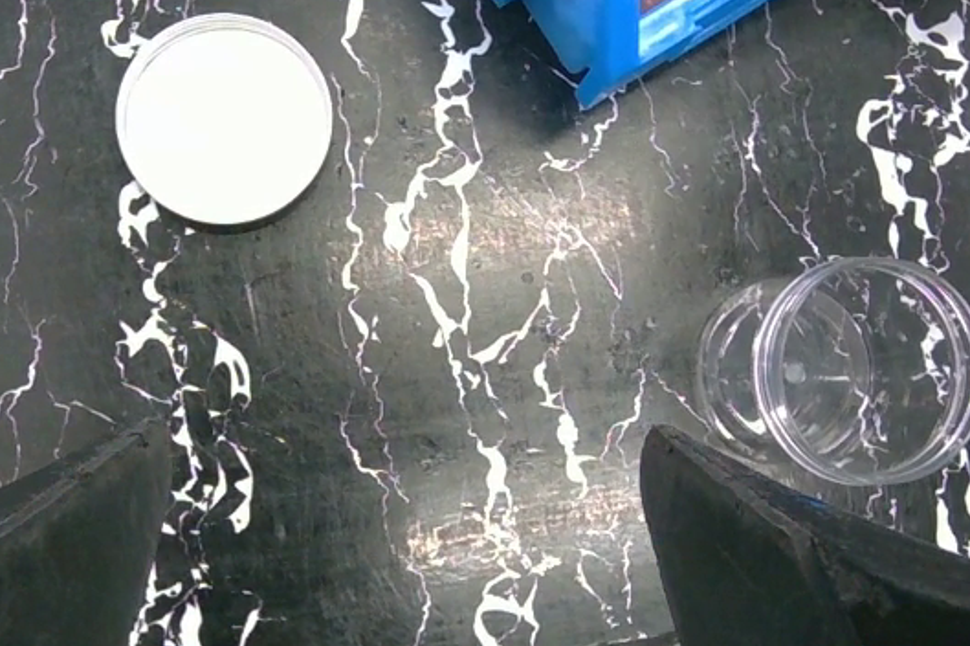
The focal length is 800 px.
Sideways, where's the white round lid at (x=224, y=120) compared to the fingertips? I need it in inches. Left 3.0 in
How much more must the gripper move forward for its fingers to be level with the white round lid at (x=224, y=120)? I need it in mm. Approximately 195 mm
